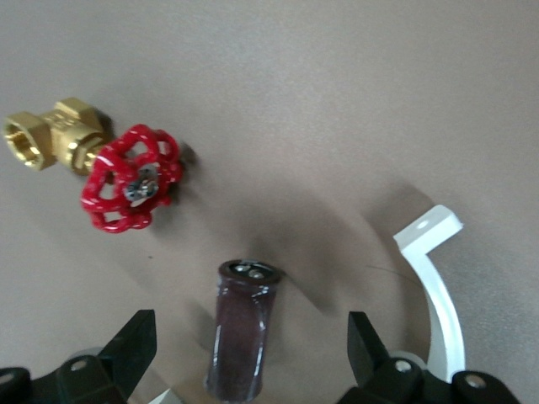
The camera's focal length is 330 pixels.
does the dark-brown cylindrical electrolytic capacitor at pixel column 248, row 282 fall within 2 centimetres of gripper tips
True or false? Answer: false
